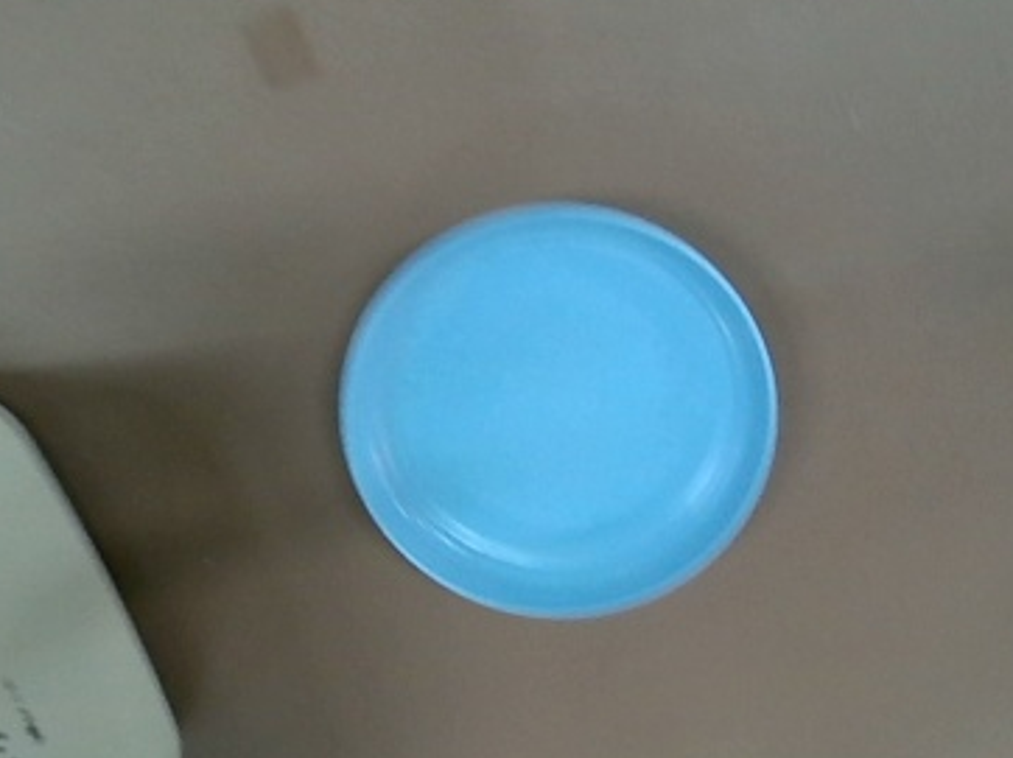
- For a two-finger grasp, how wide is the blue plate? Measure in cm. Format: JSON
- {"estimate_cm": 20.0}
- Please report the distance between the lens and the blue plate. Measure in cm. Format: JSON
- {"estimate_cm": 51.3}
